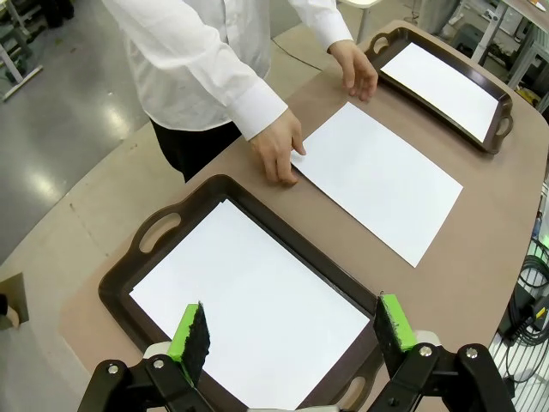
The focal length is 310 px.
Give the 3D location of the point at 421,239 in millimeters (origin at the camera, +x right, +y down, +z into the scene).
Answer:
(256, 50, 490)

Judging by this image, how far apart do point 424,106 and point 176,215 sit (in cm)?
55.2

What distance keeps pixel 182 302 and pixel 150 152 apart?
132.6 centimetres

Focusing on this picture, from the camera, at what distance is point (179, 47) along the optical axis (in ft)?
1.366

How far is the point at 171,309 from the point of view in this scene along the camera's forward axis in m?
0.430

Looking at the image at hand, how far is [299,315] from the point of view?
1.420 feet

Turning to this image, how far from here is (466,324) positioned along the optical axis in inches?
16.83

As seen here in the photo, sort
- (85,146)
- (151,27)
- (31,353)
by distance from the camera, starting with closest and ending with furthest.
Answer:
(151,27), (31,353), (85,146)

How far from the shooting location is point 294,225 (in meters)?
0.498

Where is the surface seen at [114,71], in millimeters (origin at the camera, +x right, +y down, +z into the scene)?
(-1113, -972, 1840)

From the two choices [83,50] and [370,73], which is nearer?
[370,73]

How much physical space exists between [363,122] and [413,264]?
0.297 m

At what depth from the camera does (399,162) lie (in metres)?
0.554

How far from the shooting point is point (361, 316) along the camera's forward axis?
0.432 meters

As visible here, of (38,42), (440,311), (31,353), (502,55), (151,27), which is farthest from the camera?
(38,42)

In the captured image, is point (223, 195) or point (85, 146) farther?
point (85, 146)

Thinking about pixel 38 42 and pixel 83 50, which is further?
pixel 38 42

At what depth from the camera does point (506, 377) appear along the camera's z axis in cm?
49.4

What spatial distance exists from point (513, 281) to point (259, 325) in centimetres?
48.0

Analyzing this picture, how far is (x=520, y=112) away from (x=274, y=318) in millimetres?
851

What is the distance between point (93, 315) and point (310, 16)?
26.20 inches

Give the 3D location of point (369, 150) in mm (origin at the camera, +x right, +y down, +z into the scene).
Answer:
(183, -112, 562)

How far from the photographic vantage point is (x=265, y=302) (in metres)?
0.440
